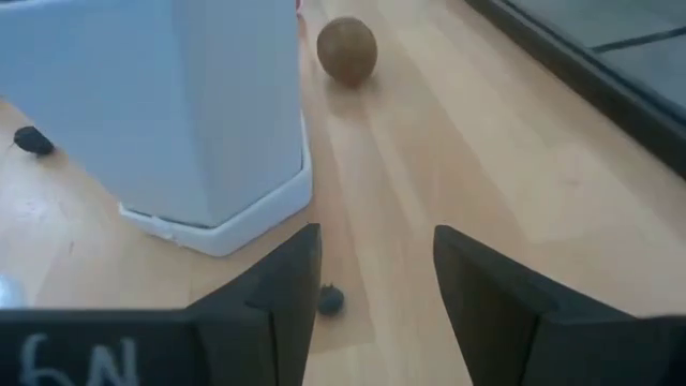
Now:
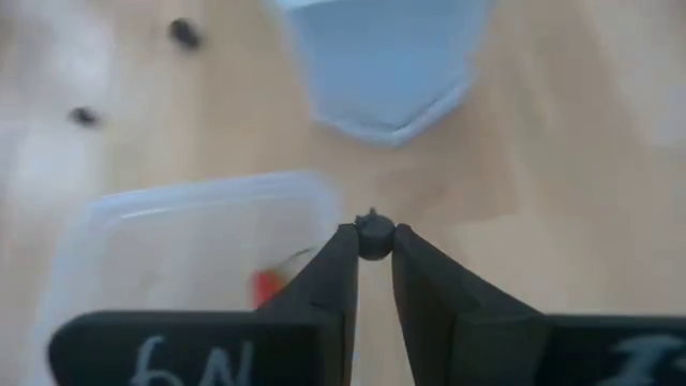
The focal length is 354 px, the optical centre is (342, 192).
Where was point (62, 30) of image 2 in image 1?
out of view
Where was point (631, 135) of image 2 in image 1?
[508, 228]
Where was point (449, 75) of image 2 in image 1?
[253, 150]
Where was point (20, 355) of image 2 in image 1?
out of view
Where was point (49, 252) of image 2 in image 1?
out of view
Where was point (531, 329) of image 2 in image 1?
on the gripper
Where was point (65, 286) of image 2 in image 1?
out of view
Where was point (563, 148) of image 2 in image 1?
[428, 246]
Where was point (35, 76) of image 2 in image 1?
out of view
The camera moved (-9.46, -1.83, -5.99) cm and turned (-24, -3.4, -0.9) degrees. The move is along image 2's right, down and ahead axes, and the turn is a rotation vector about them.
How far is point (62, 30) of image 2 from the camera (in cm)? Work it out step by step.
In image 1: out of view, so can't triangulate
Estimated depth ≈ 37.2 cm
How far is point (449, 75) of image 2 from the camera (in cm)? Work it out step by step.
In image 1: (253, 150)
Lens distortion: small
With the camera's turn undone = (253, 150) rotated by (24, 3.4, 0.9) degrees = (265, -18)
Parallax in x = 265 − 449 = -184 px
Pixels from centre = 265 − 342 = -77 px
Depth = (focal length × move right − pixels from centre × move ahead) ÷ parallax = (354 × (-9.46) − (-77) × (-5.99)) ÷ (-184) = (-3348.84 − 461.23) ÷ (-184) = -3810.07 ÷ (-184) = 20.7 cm
